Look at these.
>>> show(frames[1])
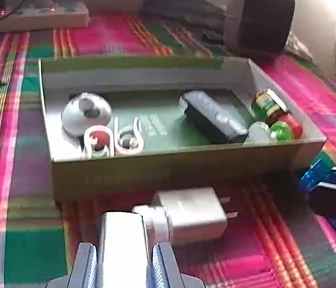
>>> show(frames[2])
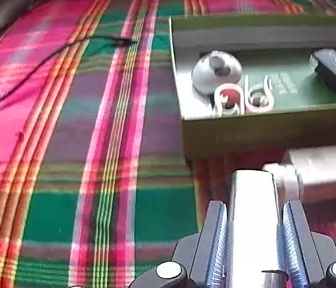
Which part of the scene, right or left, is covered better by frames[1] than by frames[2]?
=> right
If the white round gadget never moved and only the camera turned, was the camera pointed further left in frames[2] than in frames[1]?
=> yes
